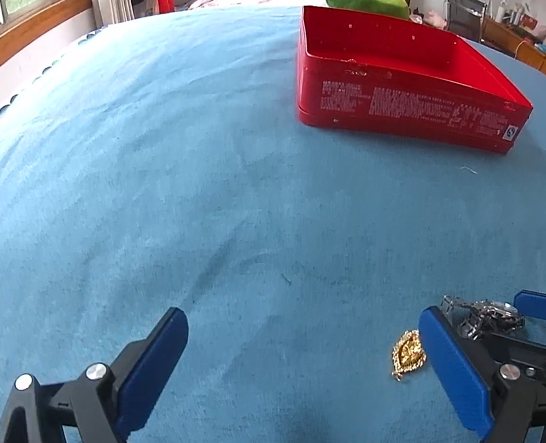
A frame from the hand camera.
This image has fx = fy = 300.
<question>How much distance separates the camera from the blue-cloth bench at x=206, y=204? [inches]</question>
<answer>The camera is 8 in from the blue-cloth bench at x=206, y=204.</answer>
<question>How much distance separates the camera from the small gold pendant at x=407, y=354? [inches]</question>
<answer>The camera is 5 in from the small gold pendant at x=407, y=354.</answer>
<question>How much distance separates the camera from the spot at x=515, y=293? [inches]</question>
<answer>The camera is 6 in from the spot at x=515, y=293.</answer>
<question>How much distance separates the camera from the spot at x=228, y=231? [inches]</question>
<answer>The camera is 7 in from the spot at x=228, y=231.</answer>
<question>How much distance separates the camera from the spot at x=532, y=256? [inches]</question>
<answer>The camera is 7 in from the spot at x=532, y=256.</answer>
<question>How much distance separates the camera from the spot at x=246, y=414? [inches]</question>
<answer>The camera is 5 in from the spot at x=246, y=414.</answer>
